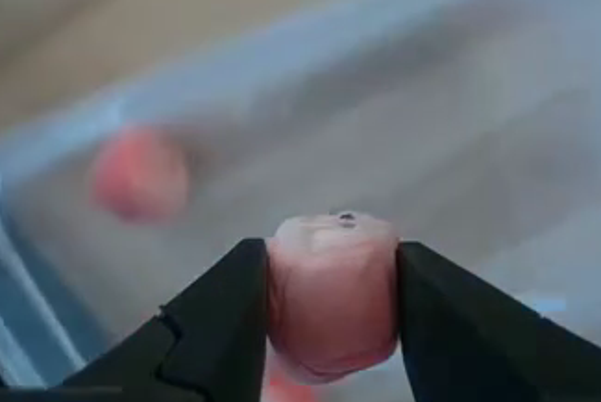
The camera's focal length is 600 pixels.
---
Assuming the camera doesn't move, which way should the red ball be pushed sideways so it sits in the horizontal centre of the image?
Right.
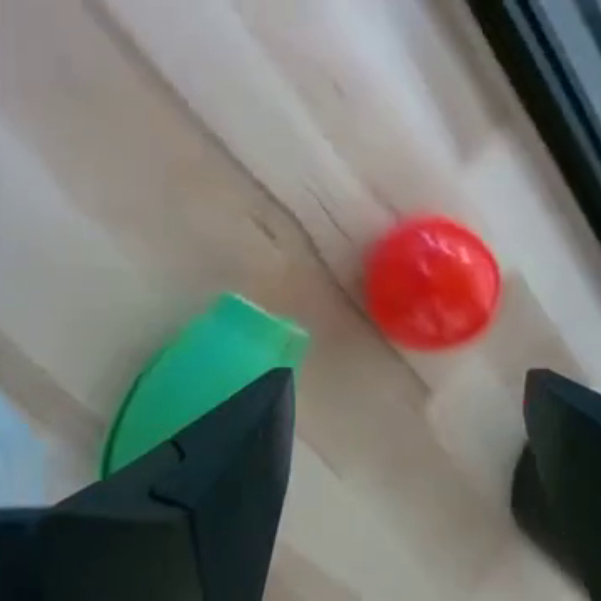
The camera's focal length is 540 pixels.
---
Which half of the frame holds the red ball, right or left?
Right.
